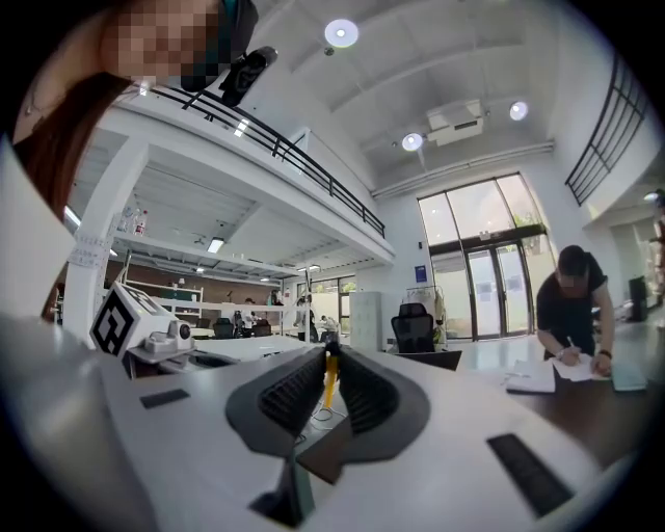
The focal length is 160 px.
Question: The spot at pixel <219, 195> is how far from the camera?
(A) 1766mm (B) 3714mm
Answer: (A)

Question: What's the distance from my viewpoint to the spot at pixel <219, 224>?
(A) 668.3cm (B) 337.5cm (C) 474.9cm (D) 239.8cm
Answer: (D)

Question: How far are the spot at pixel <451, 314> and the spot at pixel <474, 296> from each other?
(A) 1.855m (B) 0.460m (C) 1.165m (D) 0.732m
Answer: (D)

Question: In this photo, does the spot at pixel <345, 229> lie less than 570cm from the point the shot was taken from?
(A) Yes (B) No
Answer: (A)

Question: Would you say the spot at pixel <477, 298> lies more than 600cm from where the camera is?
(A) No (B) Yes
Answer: (A)

